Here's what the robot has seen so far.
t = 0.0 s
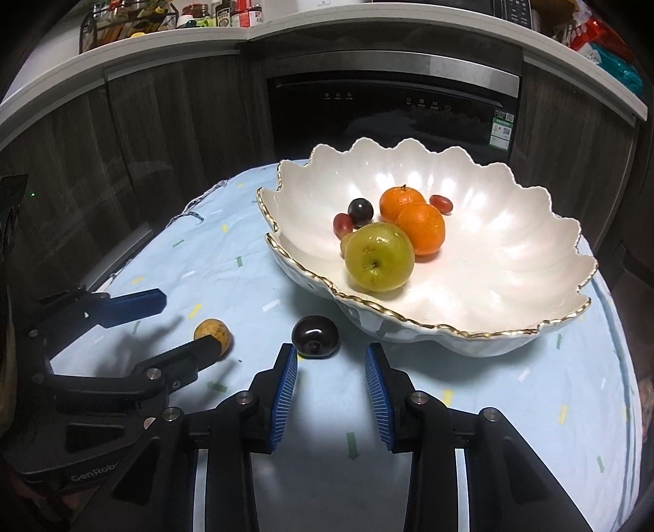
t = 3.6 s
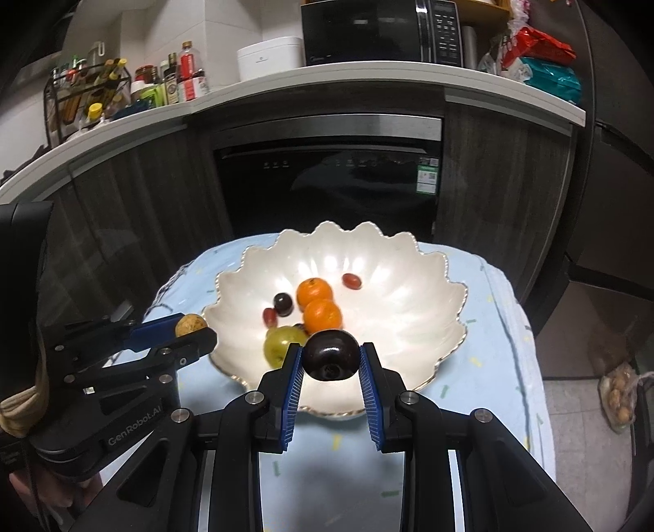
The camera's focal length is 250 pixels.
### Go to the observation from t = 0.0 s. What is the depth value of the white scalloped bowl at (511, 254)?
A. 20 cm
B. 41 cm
A.

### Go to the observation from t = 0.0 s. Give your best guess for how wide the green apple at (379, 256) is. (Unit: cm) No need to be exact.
5 cm

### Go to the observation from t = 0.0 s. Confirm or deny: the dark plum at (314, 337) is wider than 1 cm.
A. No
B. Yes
B.

